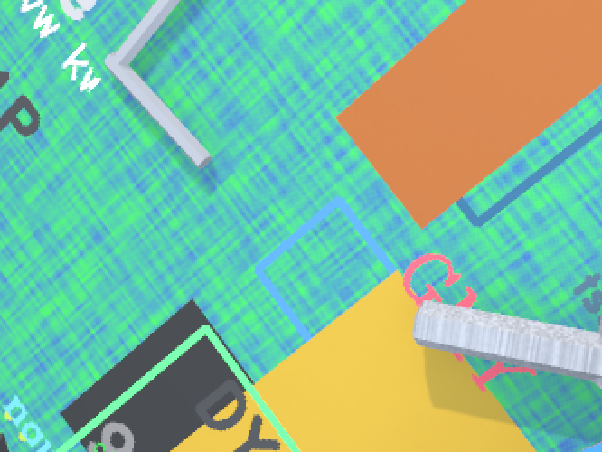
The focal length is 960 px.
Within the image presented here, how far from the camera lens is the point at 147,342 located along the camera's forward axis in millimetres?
195

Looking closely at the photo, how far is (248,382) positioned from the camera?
188mm

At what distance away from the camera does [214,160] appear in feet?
0.611

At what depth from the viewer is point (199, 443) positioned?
7.59 inches

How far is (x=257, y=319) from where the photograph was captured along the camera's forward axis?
186mm

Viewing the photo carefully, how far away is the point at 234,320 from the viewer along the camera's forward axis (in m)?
0.188

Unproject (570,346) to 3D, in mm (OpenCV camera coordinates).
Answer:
(45, 20, 157)

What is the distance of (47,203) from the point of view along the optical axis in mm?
201

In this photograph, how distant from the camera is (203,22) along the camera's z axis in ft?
0.606

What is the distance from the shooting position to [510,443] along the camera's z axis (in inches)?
6.65
